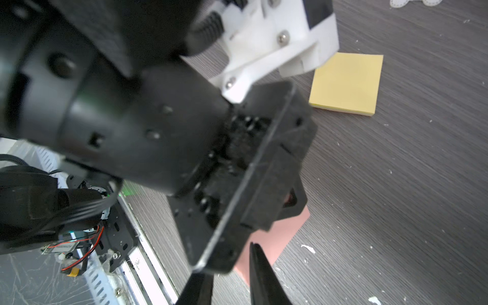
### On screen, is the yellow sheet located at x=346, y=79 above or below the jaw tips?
In the picture, the yellow sheet located at x=346, y=79 is above the jaw tips.

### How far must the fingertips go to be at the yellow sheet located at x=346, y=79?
23.4 cm from the fingertips.

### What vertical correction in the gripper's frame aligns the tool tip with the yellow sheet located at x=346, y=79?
Shift 7.0 cm up.

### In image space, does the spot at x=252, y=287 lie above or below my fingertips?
The spot at x=252, y=287 appears below the fingertips in the photo.

